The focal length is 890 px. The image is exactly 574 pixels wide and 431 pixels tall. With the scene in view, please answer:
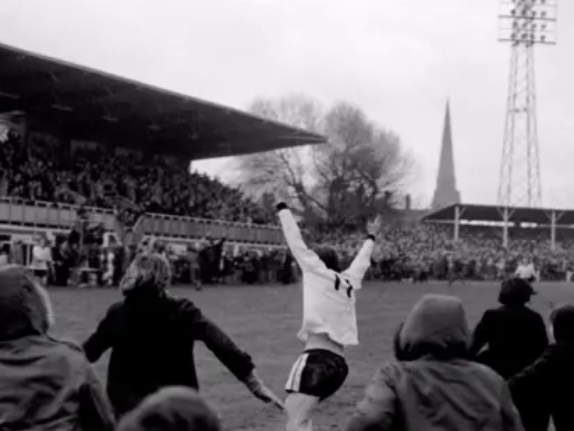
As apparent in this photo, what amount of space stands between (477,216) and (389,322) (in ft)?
167

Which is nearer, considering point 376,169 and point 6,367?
point 6,367

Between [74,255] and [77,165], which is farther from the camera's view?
[77,165]

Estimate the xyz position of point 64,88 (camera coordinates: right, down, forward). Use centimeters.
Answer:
(-919, -524, 3703)

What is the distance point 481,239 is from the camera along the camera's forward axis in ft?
220

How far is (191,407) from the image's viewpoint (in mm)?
2037

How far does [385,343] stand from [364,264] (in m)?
9.37

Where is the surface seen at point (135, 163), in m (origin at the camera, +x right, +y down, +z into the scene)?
(-7.64, -2.61, 45.26)

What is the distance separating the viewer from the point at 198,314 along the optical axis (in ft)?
15.2

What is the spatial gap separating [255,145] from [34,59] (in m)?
20.7

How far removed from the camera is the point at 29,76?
35077mm

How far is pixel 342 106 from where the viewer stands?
225ft

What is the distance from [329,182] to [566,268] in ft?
62.8

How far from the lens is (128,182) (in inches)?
1576

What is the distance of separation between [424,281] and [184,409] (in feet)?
158

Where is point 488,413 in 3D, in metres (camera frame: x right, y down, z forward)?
(0.73, 0.71, 3.22)

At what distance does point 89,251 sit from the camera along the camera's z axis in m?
29.1

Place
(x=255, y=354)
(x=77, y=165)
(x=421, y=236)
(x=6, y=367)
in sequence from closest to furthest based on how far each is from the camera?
(x=6, y=367)
(x=255, y=354)
(x=77, y=165)
(x=421, y=236)

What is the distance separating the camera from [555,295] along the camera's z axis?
3494cm

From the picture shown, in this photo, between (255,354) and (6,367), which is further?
(255,354)

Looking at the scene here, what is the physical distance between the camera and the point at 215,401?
9753 millimetres

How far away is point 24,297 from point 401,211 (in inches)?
2861

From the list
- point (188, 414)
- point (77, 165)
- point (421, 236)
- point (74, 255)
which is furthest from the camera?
point (421, 236)
